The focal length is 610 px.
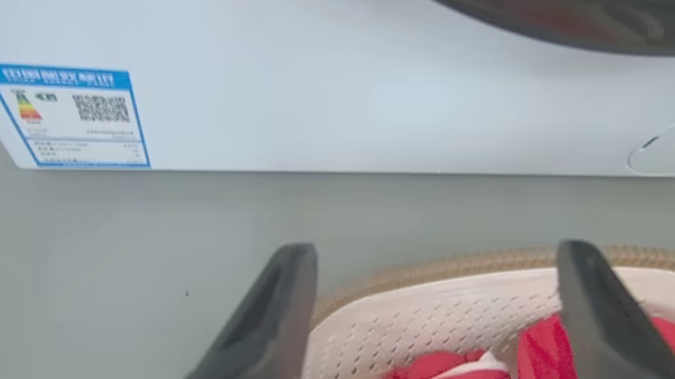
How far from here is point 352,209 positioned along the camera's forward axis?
0.454 m

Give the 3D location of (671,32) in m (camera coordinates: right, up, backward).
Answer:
(0.148, 0.070, -0.243)

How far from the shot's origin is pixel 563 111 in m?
0.386

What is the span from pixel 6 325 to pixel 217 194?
0.478ft

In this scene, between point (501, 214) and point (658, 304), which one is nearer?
point (658, 304)

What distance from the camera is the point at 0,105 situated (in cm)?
36.1

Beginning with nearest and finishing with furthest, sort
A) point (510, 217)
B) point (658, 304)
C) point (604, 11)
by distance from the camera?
point (604, 11) → point (658, 304) → point (510, 217)

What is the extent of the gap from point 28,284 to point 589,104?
376mm

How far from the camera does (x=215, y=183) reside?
0.451 metres

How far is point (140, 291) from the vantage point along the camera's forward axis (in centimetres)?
41.5

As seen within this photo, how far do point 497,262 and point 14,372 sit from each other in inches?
11.44

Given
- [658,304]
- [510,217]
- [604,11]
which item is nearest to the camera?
[604,11]

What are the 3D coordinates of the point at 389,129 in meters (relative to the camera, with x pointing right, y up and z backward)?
(0.035, 0.040, -0.399)

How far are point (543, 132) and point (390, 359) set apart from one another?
19.1 centimetres

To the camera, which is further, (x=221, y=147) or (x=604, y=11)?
(x=221, y=147)

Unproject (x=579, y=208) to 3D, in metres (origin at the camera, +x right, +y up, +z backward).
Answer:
(0.203, -0.017, -0.481)

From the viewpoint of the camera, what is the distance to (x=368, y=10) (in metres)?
0.290

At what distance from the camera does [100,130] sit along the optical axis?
0.387 m

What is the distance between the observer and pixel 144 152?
0.415 metres

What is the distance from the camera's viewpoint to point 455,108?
37.7 centimetres

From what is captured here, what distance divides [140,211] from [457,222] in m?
0.226

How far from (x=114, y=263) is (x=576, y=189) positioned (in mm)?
356

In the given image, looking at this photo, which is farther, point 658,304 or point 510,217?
point 510,217
